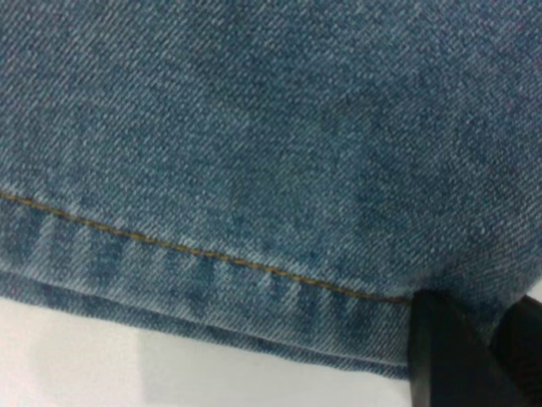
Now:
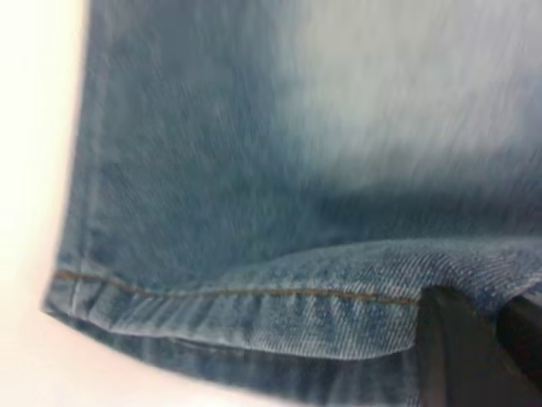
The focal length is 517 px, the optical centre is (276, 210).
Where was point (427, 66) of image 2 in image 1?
out of view
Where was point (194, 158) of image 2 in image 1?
out of view
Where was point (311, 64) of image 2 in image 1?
out of view
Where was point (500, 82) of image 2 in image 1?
out of view
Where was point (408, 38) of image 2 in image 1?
out of view
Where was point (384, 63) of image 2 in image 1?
out of view
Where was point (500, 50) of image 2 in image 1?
out of view
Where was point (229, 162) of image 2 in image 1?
out of view
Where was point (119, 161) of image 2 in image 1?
out of view
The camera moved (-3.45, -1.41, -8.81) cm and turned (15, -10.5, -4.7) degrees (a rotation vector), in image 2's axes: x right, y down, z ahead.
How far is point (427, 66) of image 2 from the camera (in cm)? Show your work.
Same point in image 1: out of view, so can't triangulate
Estimated depth ≈ 16.3 cm
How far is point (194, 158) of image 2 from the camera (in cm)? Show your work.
Same point in image 1: out of view, so can't triangulate
Estimated depth ≈ 18.6 cm
